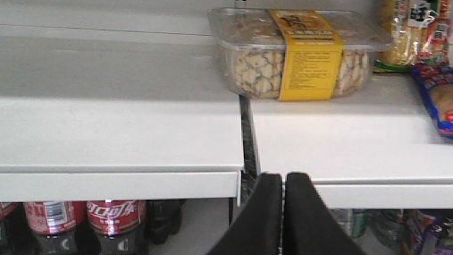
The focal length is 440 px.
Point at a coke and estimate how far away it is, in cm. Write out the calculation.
Pixel: (117, 221)
Edge pixels: (98, 241), (145, 239)
Size in the image = √((145 - 98)² + (241 - 239)²) = 47 px
Real size ≈ 6.4 cm
Distance from the camera = focal length · real size / size in the image = 440 · 6.4 / 47 = 59.9 cm
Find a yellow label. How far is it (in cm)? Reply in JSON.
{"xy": [314, 53], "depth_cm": 55.4}
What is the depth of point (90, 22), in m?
0.723
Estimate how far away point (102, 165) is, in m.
0.436
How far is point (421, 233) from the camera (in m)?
0.682
